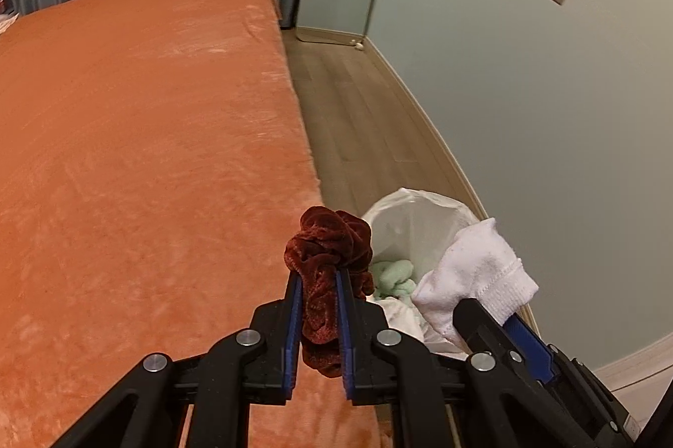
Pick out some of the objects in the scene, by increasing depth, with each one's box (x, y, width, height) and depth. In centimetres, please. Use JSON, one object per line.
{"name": "white trash bin", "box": [363, 188, 116, 168], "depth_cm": 47.7}
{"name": "light green cloth", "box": [369, 260, 47, 45], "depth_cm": 51.4}

